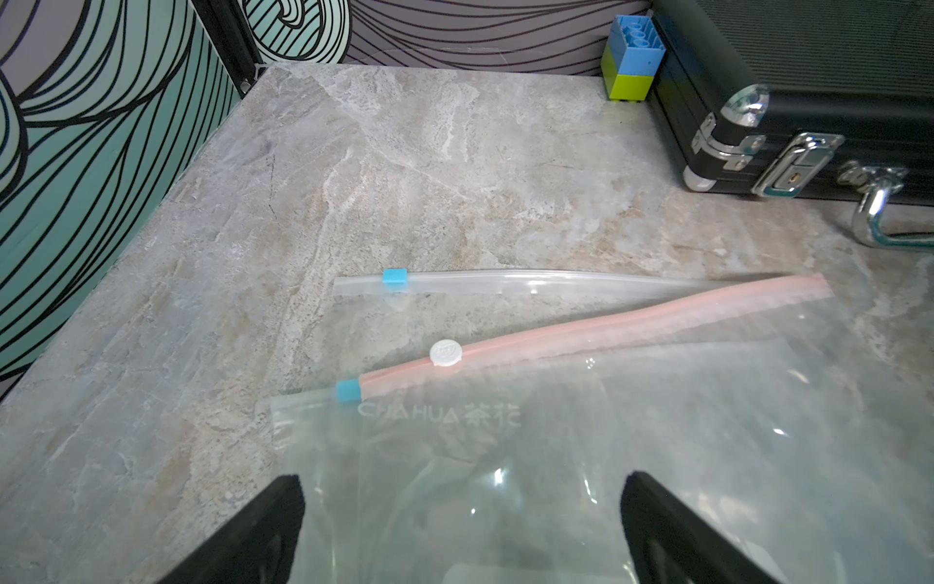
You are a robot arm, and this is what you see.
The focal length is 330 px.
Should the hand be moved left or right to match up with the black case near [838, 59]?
Right, that's it.
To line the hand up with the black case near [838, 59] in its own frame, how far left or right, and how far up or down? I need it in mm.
Shift 250 mm to the right and 123 mm up.
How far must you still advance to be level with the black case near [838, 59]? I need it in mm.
Looks like 198 mm.
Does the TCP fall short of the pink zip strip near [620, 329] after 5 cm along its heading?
Yes.
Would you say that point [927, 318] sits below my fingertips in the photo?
No.
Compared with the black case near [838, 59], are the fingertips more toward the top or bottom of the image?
The fingertips are nearer the bottom of the image than the black case near [838, 59].
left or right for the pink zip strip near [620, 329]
I'm going with right.
